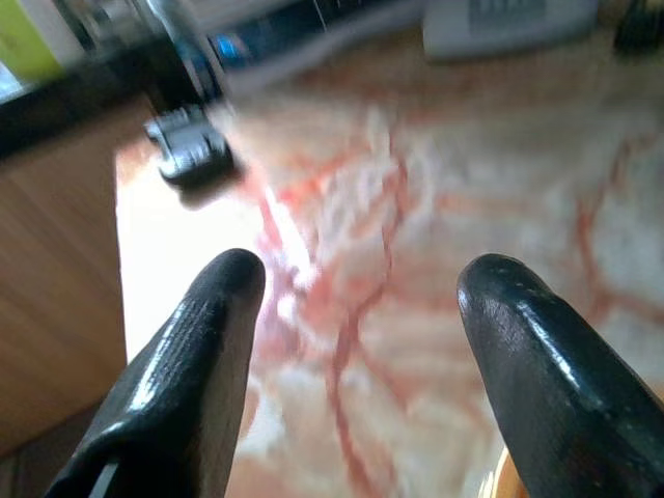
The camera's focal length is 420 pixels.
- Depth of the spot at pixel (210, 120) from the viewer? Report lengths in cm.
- 69.7 cm.
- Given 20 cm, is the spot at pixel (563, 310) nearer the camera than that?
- Yep.
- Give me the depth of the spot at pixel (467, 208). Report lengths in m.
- 0.361 m.
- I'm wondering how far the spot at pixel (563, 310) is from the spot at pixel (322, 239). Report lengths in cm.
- 31.6 cm.
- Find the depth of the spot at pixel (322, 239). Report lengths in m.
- 0.385 m.
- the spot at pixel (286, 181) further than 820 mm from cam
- Nope.
